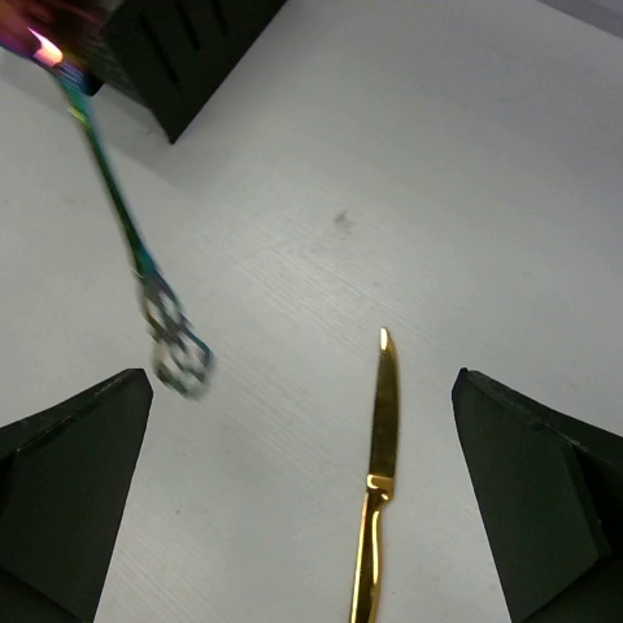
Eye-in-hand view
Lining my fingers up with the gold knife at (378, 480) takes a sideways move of 5.4 centimetres to the right.
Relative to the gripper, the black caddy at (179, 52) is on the left.
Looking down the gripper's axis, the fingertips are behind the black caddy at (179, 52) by 31.5 centimetres.
